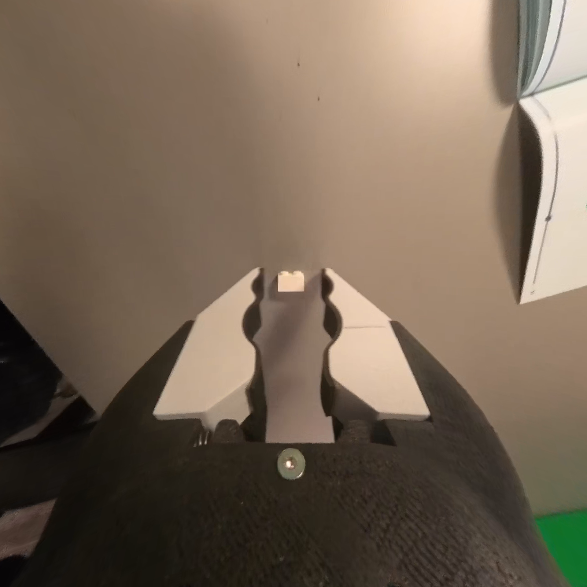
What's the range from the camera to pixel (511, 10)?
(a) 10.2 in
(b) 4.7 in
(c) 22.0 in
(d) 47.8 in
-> (b)
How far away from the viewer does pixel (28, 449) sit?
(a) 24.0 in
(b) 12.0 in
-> (b)
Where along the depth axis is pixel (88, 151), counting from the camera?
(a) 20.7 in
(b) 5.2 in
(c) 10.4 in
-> (b)
